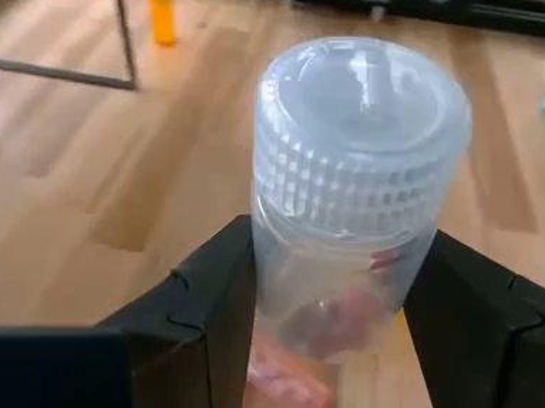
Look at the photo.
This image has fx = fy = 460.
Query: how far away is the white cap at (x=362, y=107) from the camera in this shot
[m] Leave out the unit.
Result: 0.074
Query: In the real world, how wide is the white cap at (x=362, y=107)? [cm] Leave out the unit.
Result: 3.3
